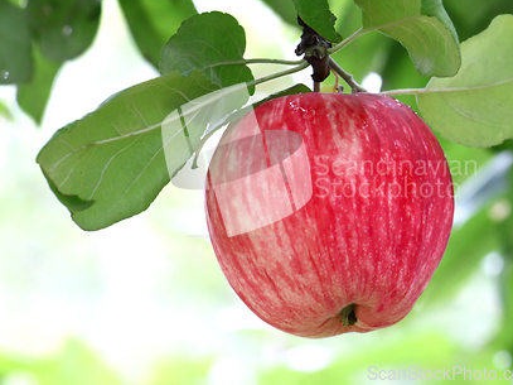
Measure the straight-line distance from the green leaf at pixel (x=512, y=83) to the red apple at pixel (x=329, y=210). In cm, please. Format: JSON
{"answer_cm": 7.0}

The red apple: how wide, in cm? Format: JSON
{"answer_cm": 7.5}

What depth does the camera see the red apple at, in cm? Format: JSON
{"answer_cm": 24.9}

